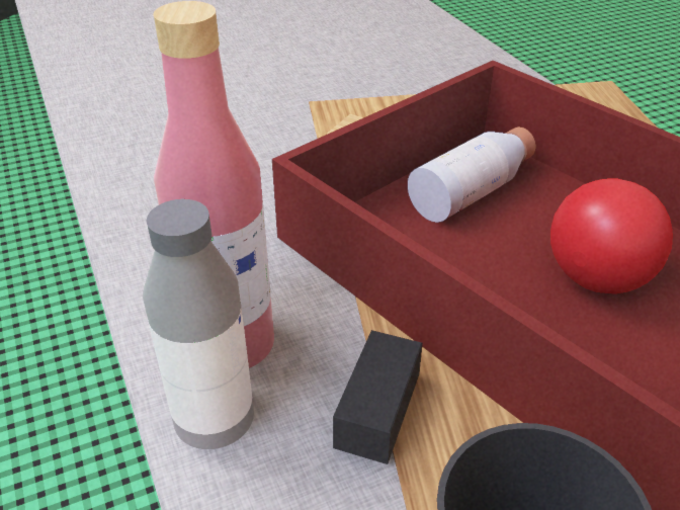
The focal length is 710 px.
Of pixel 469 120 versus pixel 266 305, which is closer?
pixel 266 305

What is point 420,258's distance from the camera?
1.467ft

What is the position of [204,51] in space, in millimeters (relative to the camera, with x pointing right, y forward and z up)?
(-66, 349, 100)

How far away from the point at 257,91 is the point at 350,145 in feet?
0.812

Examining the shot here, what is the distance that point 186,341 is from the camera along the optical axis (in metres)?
0.368

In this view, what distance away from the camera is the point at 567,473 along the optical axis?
331mm

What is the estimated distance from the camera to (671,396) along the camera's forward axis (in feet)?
1.484

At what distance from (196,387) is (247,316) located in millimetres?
69

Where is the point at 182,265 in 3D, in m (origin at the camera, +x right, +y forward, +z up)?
(-0.077, 0.349, -0.005)

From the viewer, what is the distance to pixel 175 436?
1.427 ft

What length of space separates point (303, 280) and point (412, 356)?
13.4cm

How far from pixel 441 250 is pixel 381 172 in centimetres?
9.9

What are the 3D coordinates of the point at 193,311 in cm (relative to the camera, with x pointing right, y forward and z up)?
(-7.3, 35.8, -2.8)

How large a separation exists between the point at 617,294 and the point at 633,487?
0.247 metres

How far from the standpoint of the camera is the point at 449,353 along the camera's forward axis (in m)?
0.468

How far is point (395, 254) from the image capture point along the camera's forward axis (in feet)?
1.529

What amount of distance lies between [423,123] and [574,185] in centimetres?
14.6

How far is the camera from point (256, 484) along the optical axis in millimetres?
410

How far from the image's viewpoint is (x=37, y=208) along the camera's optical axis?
1.957 meters
